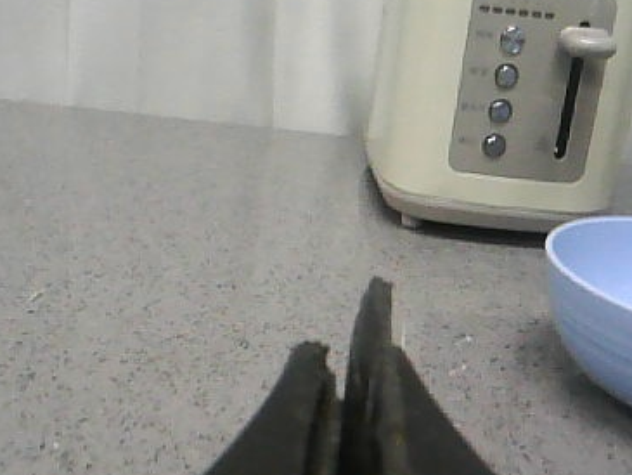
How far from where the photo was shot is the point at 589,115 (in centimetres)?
49.4

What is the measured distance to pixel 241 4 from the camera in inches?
28.84

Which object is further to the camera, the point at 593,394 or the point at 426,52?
the point at 426,52

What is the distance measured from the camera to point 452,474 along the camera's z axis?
8.0 centimetres

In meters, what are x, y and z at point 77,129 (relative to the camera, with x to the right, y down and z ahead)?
(-0.192, -0.087, 0.697)

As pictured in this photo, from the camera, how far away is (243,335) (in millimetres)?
380

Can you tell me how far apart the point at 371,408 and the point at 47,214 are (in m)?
0.442

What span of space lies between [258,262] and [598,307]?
201mm

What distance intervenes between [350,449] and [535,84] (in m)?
0.419

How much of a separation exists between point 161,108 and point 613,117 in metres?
0.412

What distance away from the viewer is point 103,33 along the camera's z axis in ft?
2.433

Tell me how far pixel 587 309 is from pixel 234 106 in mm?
498

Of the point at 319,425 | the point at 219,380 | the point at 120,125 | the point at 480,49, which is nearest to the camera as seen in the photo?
the point at 319,425

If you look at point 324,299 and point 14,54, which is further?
point 14,54

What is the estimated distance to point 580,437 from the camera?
32.6cm

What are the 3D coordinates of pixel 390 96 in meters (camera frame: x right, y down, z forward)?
(0.047, -0.090, 0.539)

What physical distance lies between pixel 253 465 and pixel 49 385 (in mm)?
268

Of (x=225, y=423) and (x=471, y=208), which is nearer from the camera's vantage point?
(x=225, y=423)

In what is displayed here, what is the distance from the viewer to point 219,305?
0.407 metres

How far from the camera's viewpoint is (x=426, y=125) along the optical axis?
503mm

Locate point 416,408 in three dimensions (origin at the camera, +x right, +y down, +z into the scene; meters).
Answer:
(0.011, 0.019, 0.094)

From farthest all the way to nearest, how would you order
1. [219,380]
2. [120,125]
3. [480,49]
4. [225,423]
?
[120,125] → [480,49] → [219,380] → [225,423]

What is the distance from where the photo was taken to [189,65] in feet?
2.460
